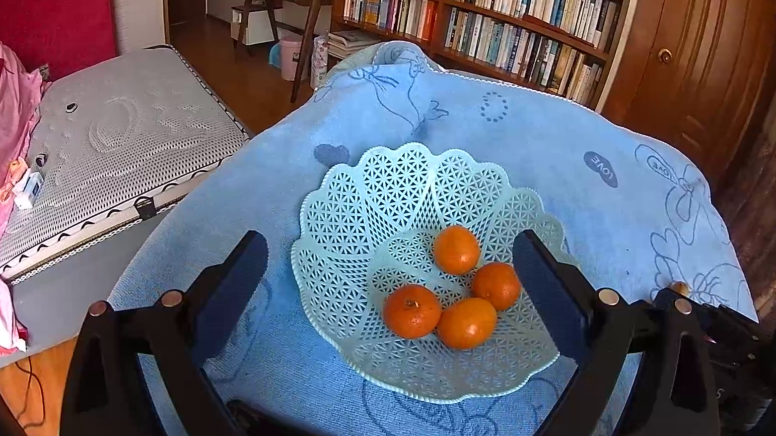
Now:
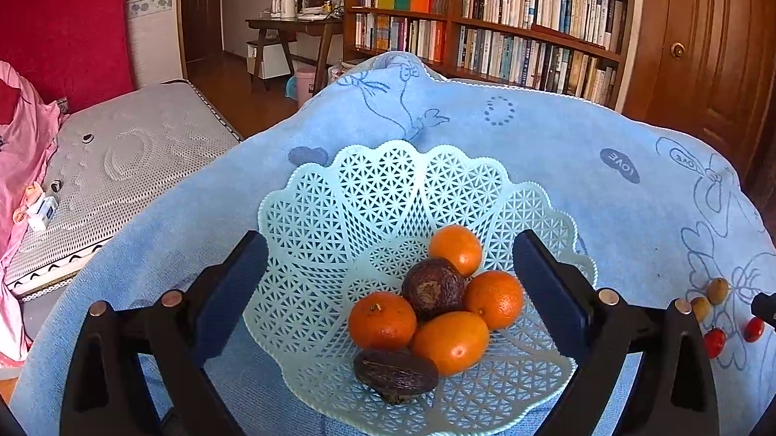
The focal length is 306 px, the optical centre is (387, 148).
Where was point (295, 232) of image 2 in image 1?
[328, 228]
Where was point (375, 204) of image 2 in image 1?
[392, 200]
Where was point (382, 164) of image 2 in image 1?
[400, 164]
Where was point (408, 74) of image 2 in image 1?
[416, 71]
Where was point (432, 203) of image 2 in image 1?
[440, 200]
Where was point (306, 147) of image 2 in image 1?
[329, 145]
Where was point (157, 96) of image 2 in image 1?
[141, 63]
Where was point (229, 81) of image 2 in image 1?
[212, 45]
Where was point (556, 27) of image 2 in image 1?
[547, 19]
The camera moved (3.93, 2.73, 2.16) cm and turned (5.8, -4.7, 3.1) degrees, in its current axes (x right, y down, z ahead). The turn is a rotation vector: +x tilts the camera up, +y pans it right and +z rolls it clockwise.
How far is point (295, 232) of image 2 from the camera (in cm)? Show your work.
Same point in image 1: (328, 228)
Lens distortion: small
Without the rotation = (328, 228) rotated by (-5.8, 4.7, -3.1) degrees = (358, 263)
Parallax in x = 358 - 295 = 63 px
Pixels from centre = 358 - 387 = -29 px
Depth = (focal length * move right - pixels from centre * move ahead) / parallax = (306 * 3.93 - (-29) * 2.16) / 63 = (1202.58 - (-62.64)) / 63 = 1265.22 / 63 = 20.1 cm
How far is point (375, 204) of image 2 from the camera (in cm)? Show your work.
Same point in image 1: (392, 200)
Lens distortion: small
Without the rotation = (392, 200) rotated by (-5.8, 4.7, -3.1) degrees = (421, 232)
Parallax in x = 421 - 375 = 46 px
Pixels from centre = 421 - 387 = 34 px
Depth = (focal length * move right - pixels from centre * move ahead) / parallax = (306 * 3.93 - 34 * 2.16) / 46 = (1202.58 - 73.44) / 46 = 1129.14 / 46 = 24.5 cm
